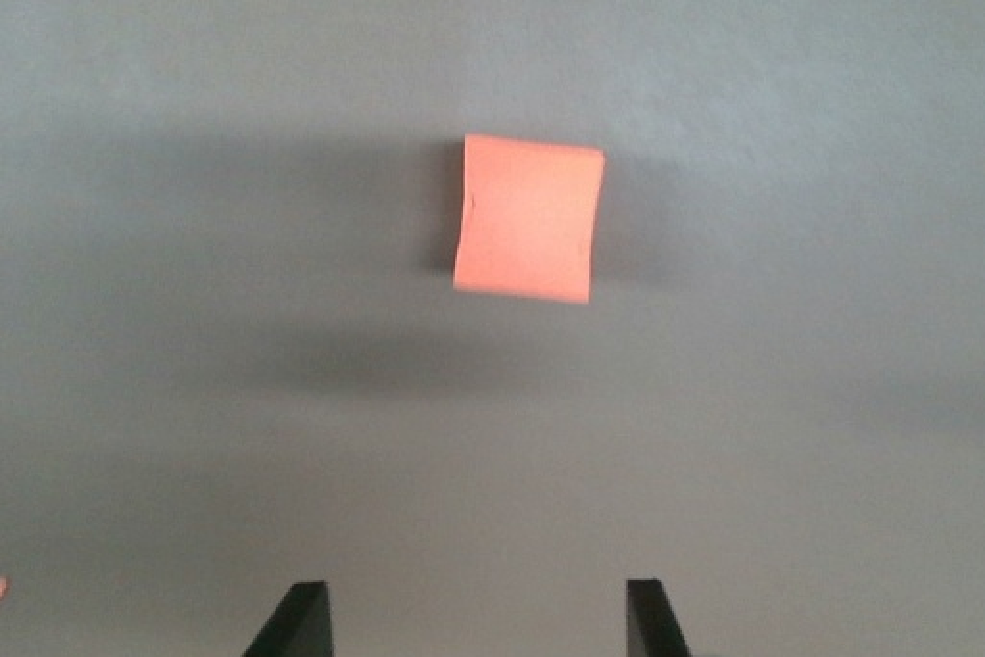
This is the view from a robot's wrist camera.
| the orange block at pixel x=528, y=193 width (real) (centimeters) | 5.7 |
